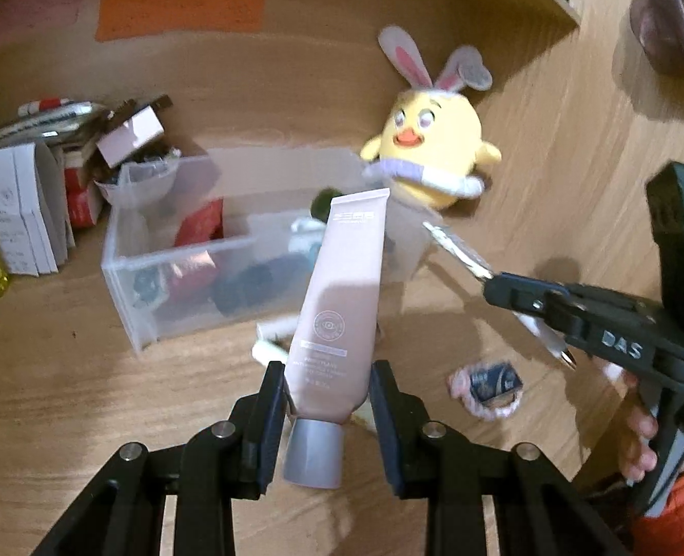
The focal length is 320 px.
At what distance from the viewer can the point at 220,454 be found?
65mm

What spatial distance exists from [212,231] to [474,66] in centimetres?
43.5

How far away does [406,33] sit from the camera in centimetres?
34.7

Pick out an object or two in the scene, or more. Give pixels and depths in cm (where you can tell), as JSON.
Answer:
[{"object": "braided ring", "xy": [462, 383]}, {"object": "tabletop", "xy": [47, 395]}, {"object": "clear bin", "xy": [140, 277]}, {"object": "pink tube", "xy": [339, 308], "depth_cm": 13.2}]

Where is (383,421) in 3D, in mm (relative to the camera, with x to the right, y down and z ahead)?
(13, 44, 89)

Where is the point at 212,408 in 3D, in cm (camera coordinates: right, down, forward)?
(-8.0, 8.0, 17.2)

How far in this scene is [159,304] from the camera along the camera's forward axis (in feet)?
0.58

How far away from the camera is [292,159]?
328mm

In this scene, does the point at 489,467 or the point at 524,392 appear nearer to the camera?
the point at 489,467

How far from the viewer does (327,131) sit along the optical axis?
441 mm

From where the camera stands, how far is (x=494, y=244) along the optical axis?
0.42 meters

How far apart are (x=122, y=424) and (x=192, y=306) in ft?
0.31

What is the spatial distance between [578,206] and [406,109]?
26.1cm

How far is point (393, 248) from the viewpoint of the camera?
0.26m

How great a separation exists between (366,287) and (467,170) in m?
0.33

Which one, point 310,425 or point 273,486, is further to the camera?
point 273,486

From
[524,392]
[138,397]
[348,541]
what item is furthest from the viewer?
[524,392]

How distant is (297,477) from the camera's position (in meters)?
0.09
